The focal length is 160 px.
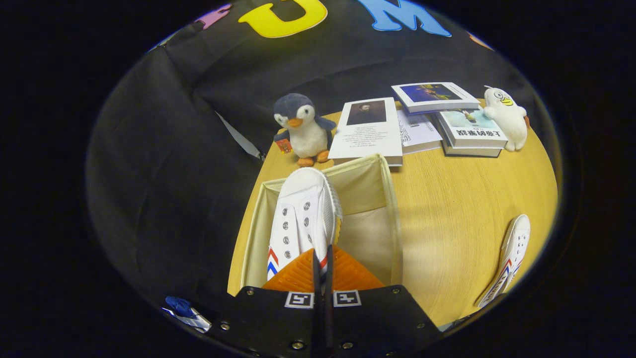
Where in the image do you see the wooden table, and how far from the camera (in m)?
(457, 209), 0.239 m

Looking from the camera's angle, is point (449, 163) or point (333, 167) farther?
point (449, 163)

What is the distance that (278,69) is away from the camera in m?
0.500

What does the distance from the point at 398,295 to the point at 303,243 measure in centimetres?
9.7

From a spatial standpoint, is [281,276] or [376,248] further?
[376,248]

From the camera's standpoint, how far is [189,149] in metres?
0.588

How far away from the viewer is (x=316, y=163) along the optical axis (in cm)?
47.7

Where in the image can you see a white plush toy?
[508, 119]

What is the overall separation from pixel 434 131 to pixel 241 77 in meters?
0.805

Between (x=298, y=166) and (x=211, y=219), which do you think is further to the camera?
(x=211, y=219)

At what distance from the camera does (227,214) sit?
0.782m

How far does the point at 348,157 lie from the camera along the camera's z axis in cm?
34.1

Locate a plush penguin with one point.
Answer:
[303,130]

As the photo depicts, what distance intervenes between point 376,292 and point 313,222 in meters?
0.089

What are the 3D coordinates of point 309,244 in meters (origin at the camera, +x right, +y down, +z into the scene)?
(-0.011, 0.059, 0.134)

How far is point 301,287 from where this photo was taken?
0.256ft

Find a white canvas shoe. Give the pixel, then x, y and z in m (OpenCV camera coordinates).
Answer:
(301, 218), at (-0.020, 0.036, 0.152)

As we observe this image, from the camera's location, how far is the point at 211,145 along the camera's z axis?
70.0cm

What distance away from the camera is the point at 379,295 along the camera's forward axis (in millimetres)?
60

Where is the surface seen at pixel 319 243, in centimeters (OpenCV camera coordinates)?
(-0.3, 5.4, 12.6)

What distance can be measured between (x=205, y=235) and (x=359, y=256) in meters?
0.773

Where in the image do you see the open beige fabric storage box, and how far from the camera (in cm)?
[390, 199], 16.9 cm
